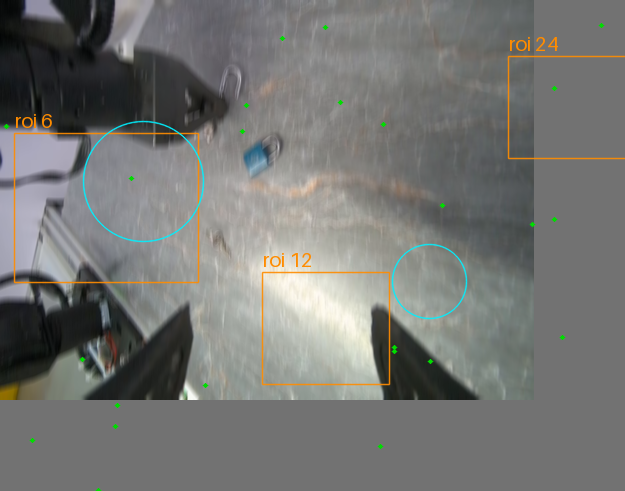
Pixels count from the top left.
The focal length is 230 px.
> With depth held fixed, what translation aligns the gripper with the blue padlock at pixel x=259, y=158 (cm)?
Left by 2.0 centimeters, then up by 1.3 centimeters
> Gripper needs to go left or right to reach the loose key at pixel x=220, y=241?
Left
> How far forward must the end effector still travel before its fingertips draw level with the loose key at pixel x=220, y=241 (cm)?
15.2 centimeters
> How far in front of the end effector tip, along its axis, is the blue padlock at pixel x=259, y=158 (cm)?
16.2 centimeters
